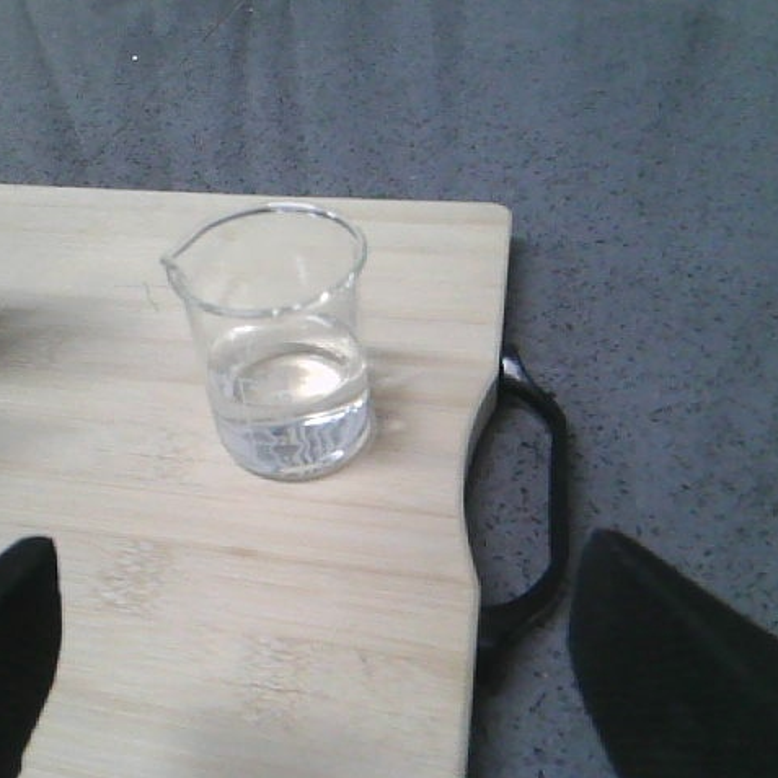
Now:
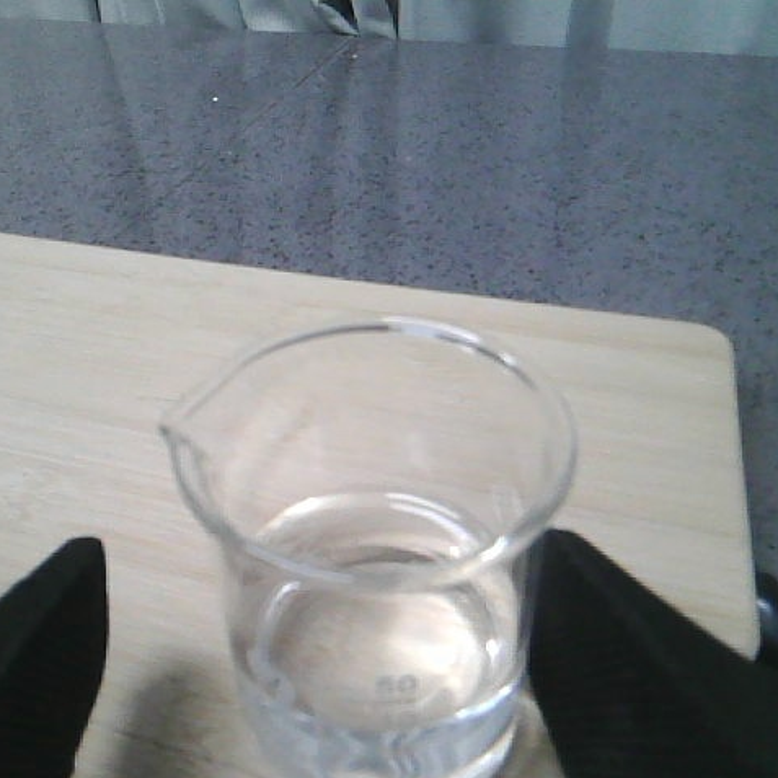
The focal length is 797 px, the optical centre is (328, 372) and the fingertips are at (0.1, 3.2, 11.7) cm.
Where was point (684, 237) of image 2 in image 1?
[504, 144]
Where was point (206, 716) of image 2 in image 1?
[199, 447]
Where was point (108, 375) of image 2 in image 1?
[89, 275]
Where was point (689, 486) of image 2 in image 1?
[469, 300]
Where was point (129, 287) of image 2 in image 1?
[93, 214]
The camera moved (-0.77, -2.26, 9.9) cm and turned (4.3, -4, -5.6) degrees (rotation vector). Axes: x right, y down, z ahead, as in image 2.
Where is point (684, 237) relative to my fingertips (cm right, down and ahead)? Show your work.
Match in image 1: (504, 144)
Lens distortion: small
With the camera's turn undone = (504, 144) rotated by (-4.3, 4, 5.6) degrees = (578, 225)
Parallax in x = 578 - 684 = -106 px
Pixels from centre = 578 - 328 = 250 px
Depth = (focal length × move right - pixels from centre × move ahead) / parallax = (797 × (-0.77) - 250 × 9.9) / (-106) = (-613.69 - 2475) / (-106) = -3088.69 / (-106) = 29.1 cm
Right of the camera = (x - centre x) × depth / focal length = (684 - 328) × 29.1 / 797 = 13.0 cm
Down from the camera = (y - centre y) × depth / focal length = (237 - 372) × 29.1 / 797 = -4.9 cm
From the fingertips = (right, down, depth) - fingertips = (13.0, -4.9, 29.1) - (0.1, 3.2, 11.7) = (12.9, -8.1, 17.4) cm
Between the fingers? no
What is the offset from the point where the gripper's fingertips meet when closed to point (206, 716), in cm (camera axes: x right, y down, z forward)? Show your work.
Match in image 1: (199, 447)
Lens distortion: small
With the camera's turn undone = (199, 447) rotated by (-4.3, 4, 5.6) degrees = (245, 497)
Parallax in y = 497 - 716 = -219 px
Pixels from centre = 497 - 372 = 125 px
Depth = (focal length × move down - pixels from centre × move ahead) / parallax = (797 × (-2.26) - 125 × 9.9) / (-219) = (-1801.22 - 1237.5) / (-219) = -3038.72 / (-219) = 13.9 cm
Right of the camera = (x - centre x) × depth / focal length = (206 - 328) × 13.9 / 797 = -2.1 cm
Down from the camera = (y - centre y) × depth / focal length = (716 - 372) × 13.9 / 797 = 6.0 cm
From the fingertips = (right, down, depth) - fingertips = (-2.1, 6.0, 13.9) - (0.1, 3.2, 11.7) = (-2.2, 2.8, 2.2) cm
Between the fingers? no
